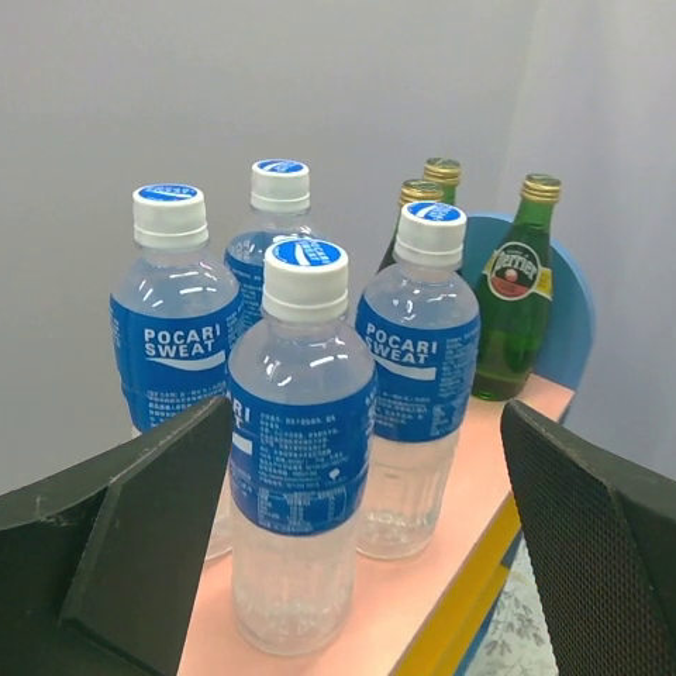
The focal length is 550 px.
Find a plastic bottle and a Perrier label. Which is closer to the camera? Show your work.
Plastic bottle: pixel (176, 299), depth ≈ 24.0 cm
Perrier label: pixel (514, 288), depth ≈ 42.7 cm
Comparison: 24.0 < 42.7
Closer: plastic bottle
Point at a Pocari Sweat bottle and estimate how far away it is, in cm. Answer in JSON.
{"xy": [417, 310], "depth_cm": 25.3}
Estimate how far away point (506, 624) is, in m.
0.736
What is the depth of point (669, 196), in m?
0.664
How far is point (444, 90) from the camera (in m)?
0.728
